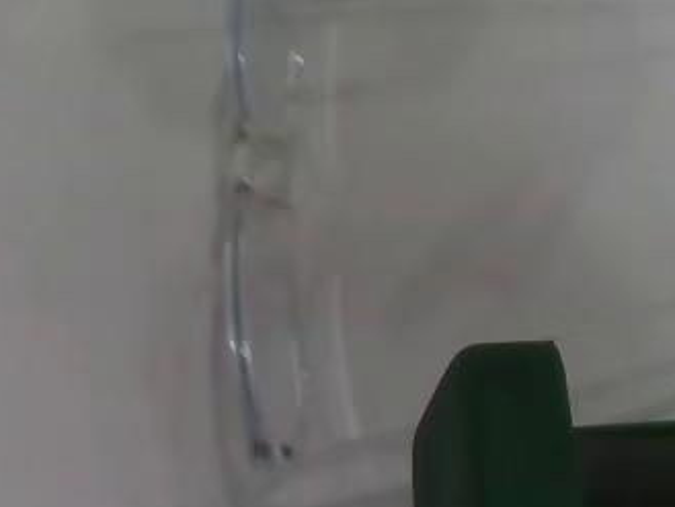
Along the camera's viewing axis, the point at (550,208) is 32cm out.
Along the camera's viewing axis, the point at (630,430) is 28cm out.
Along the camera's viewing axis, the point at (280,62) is 35cm out.
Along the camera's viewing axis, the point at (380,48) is 34cm out.
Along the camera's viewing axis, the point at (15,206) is 35cm out.
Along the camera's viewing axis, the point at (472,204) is 32cm out.
